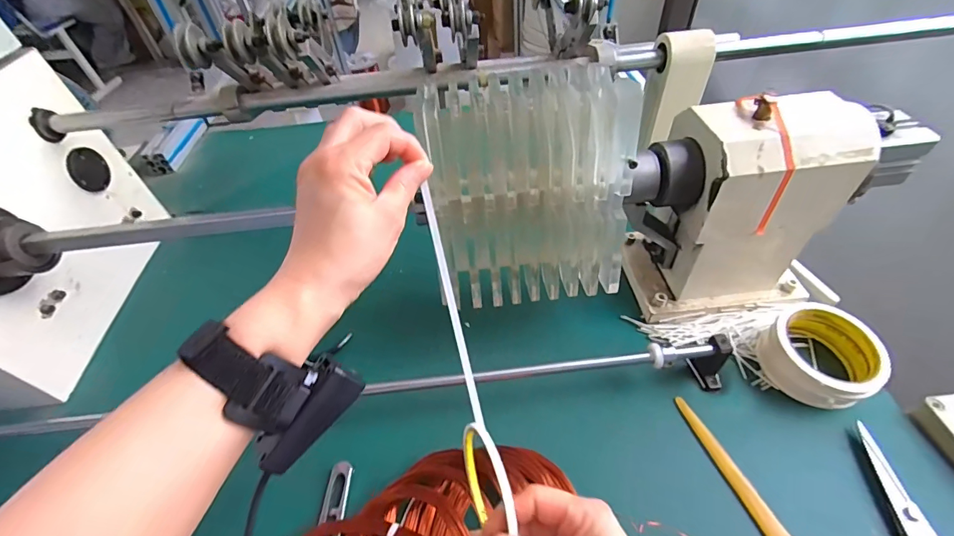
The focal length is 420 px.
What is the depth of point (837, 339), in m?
0.388
